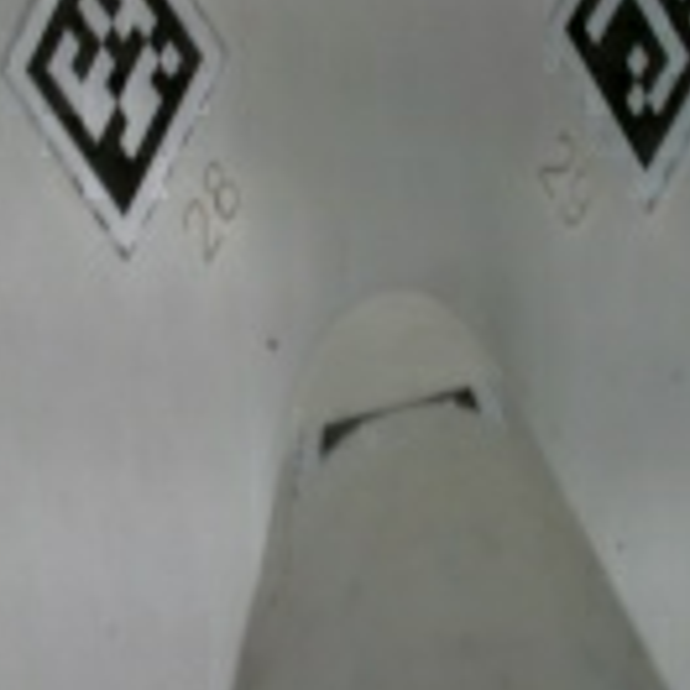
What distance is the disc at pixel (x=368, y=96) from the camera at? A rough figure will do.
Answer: About 14 centimeters
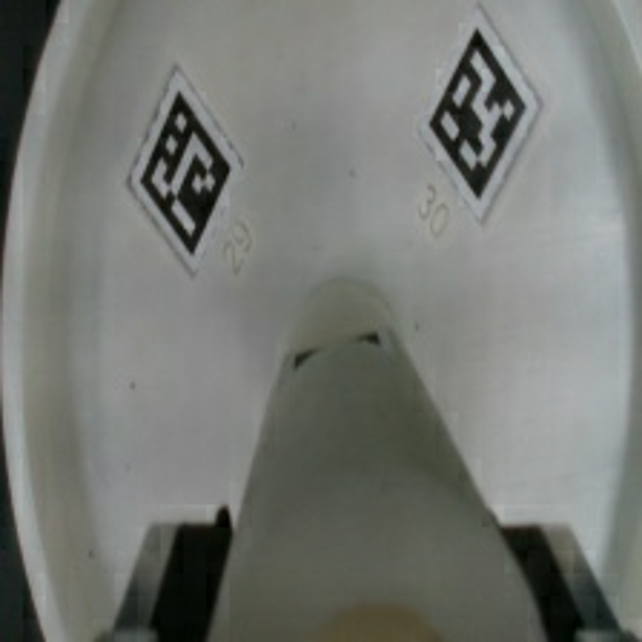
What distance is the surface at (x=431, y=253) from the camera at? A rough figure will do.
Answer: About 14 centimeters
